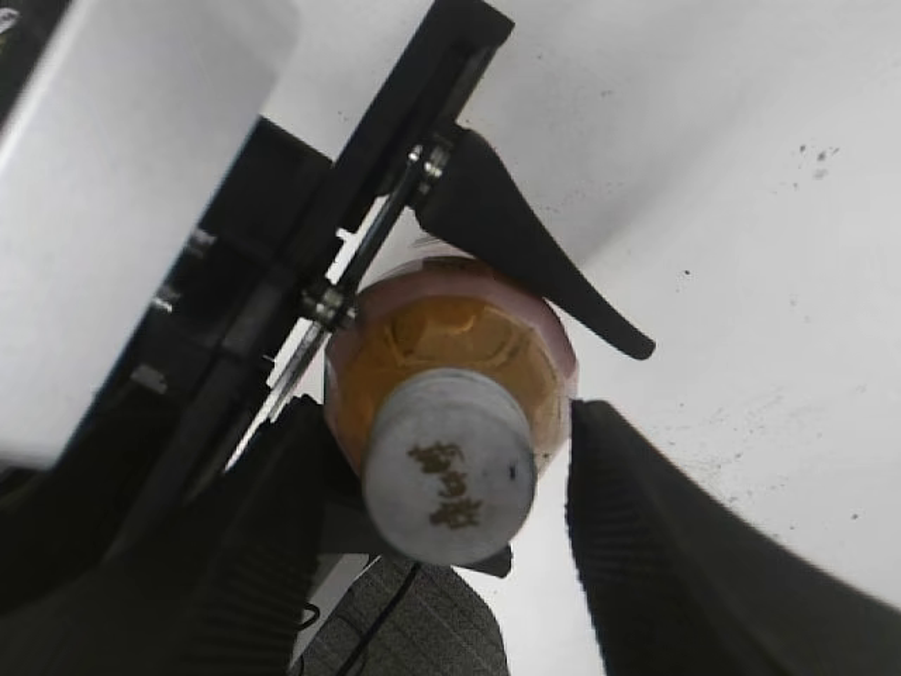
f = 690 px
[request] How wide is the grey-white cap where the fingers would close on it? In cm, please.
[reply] 2.8 cm
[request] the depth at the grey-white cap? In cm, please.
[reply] 11.1 cm
